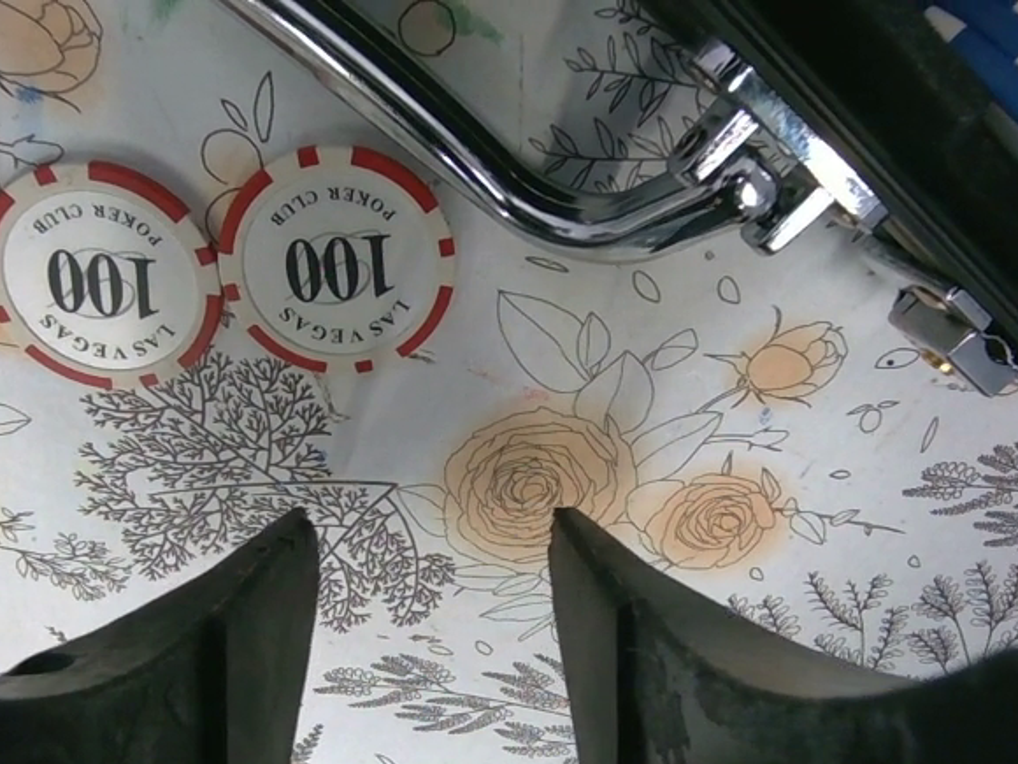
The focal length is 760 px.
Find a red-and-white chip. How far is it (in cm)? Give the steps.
Position in the image: (334, 241)
Opposite edges: (220, 259), (453, 259)
Size in the image = 453 − 220 = 233 px
Actual size ≈ 4.0 cm
Distance from the camera = focal length × actual size ÷ size in the image = 760 × 4.0 ÷ 233 = 13.0 cm
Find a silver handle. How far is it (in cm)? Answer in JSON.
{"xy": [623, 227], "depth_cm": 11.2}
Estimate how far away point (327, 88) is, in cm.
11.7
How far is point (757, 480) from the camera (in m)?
0.161
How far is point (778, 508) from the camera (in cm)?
16.5
